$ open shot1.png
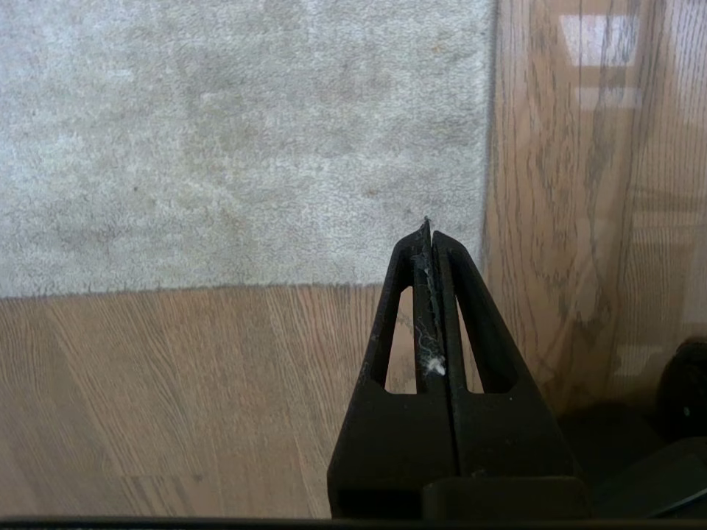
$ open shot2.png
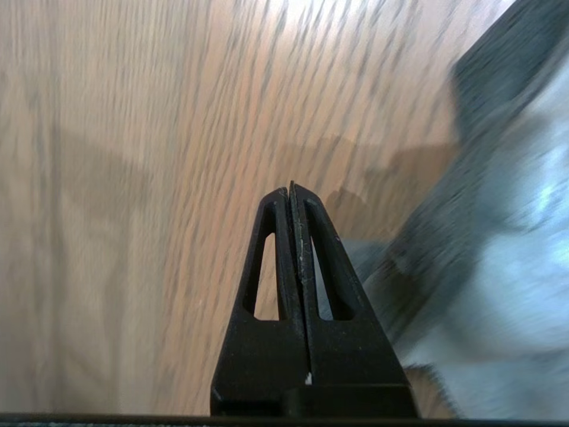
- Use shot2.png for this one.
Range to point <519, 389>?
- 166 mm
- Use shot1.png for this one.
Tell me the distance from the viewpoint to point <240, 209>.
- 475 mm
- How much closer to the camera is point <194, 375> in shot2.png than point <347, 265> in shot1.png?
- 183 mm
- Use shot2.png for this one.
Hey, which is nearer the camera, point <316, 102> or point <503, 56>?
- Point <503, 56>
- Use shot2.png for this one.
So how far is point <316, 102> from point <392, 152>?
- 47 mm
